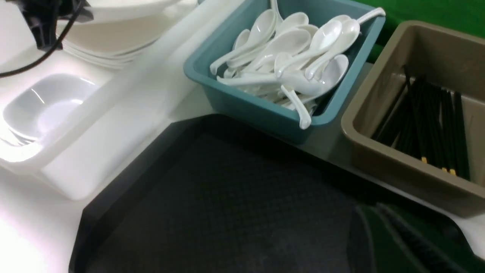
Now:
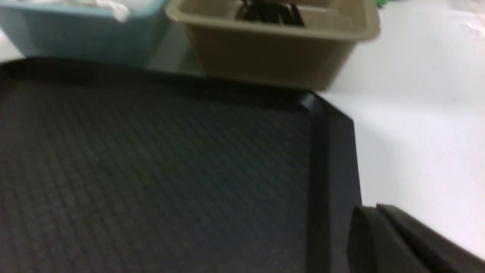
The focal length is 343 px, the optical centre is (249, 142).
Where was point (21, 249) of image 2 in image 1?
out of view
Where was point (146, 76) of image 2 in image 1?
[305, 157]
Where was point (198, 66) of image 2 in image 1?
[350, 155]
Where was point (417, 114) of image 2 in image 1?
out of view
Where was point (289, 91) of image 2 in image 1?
[430, 212]
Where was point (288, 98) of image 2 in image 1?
[427, 218]
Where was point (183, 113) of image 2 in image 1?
[331, 207]
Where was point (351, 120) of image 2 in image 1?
out of view
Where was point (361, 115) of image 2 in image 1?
out of view
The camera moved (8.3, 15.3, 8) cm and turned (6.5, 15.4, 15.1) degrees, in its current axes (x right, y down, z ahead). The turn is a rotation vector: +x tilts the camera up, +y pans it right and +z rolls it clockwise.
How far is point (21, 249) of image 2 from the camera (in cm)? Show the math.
In image 1: out of view, so can't triangulate
Estimated depth: about 25.5 cm
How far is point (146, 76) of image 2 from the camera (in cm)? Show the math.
In image 1: (305, 157)
Lens distortion: small
Corrected for the turn = (305, 157) rotated by (-6.5, -15.4, -15.1) degrees = (220, 193)
Parallax in y = 193 - 76 = 117 px
Pixels from centre = 193 - 142 = 51 px
Depth = (focal length * move down - pixels from centre * move ahead) / parallax = (343 * 15.3 - 51 * 8) / 117 = (5247.9 - 408) / 117 = 4839.9 / 117 = 41.4 cm
